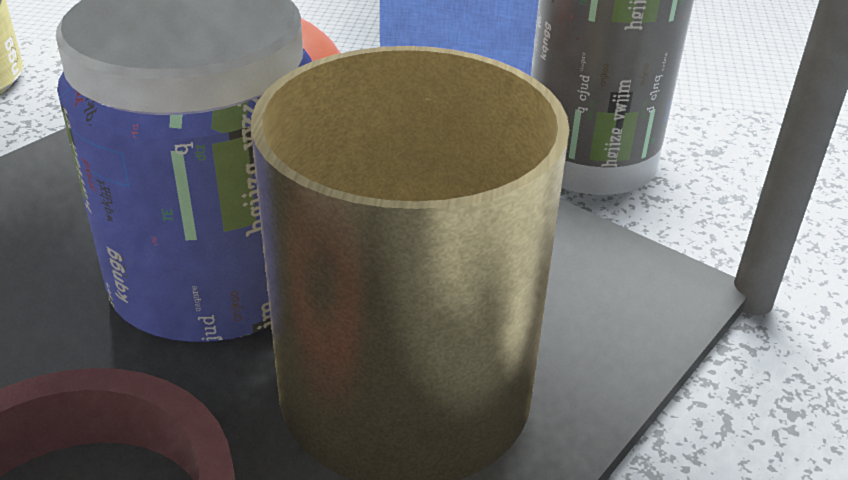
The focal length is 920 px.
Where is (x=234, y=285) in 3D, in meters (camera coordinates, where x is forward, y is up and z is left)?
(0.308, -0.015, 0.063)

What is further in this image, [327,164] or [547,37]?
[547,37]

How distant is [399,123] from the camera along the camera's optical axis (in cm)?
29.6

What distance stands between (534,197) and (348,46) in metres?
1.98

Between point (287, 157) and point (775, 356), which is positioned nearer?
point (287, 157)

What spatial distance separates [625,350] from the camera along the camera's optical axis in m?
0.33

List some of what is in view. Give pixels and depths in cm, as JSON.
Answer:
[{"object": "mug", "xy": [407, 281], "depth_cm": 22.9}]

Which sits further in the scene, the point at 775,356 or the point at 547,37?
the point at 547,37

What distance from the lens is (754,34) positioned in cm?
225.3

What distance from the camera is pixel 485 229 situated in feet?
0.74

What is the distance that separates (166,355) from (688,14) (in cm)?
24.8

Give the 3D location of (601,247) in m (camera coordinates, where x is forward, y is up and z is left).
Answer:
(0.377, -0.003, -0.073)

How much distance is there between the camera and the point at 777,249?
1.109ft

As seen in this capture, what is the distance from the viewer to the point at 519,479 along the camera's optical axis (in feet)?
0.93

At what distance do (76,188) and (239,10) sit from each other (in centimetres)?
15.0

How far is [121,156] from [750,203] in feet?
0.91

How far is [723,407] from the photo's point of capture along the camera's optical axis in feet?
1.05

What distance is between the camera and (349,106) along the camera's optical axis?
0.29 metres
